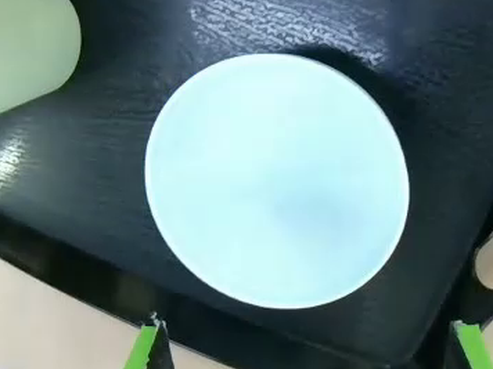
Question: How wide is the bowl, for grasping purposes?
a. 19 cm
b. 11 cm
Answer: b

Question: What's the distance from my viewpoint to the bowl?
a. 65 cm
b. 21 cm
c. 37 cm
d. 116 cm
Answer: b

